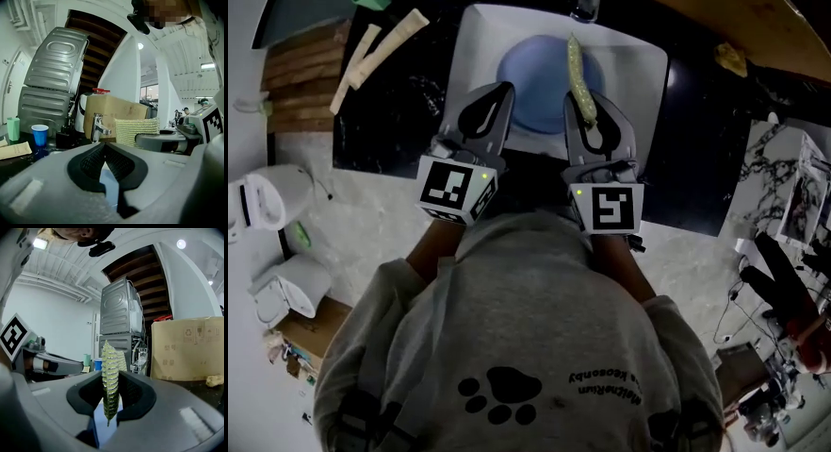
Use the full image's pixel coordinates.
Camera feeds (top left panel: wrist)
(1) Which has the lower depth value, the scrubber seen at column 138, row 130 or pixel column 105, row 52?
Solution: The closer one is the scrubber seen at column 138, row 130.
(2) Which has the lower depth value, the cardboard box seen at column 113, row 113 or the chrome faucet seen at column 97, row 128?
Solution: The closer one is the chrome faucet.
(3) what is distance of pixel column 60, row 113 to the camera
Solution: 475 mm or so.
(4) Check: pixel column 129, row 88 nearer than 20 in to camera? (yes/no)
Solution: No
